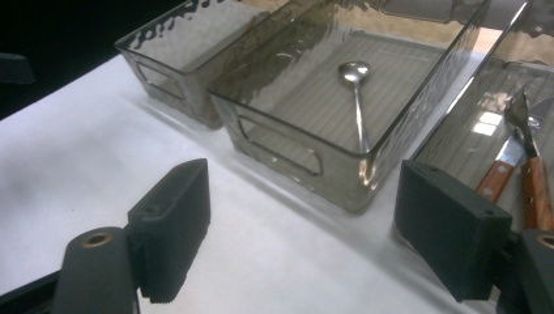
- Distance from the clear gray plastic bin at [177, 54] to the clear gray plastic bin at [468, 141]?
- about 15 in
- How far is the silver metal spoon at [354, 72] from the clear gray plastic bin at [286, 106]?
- about 4 in
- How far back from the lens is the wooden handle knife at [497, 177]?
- about 9 in
